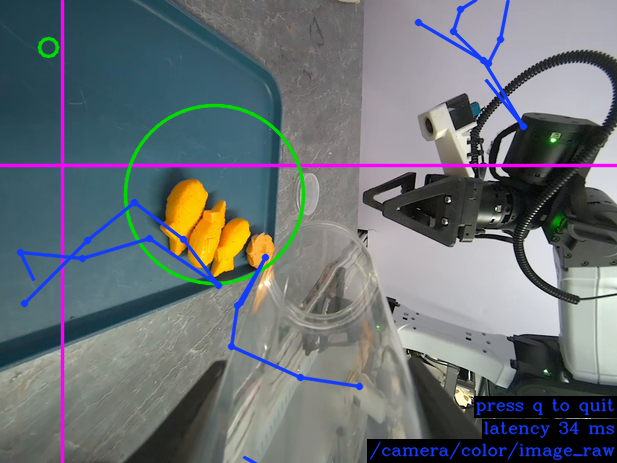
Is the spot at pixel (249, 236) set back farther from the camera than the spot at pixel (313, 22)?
No.
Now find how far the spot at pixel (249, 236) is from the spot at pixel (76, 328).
17.1 centimeters.
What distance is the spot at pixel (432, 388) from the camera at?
7.8 centimeters.
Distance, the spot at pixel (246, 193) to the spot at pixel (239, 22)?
15.9 centimeters.
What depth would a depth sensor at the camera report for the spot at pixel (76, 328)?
17.1 centimeters.
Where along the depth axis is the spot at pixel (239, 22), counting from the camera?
25.7 centimeters.
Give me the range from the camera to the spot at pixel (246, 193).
29.6 centimeters.
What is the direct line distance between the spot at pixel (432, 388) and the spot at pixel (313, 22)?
44.4 centimeters.
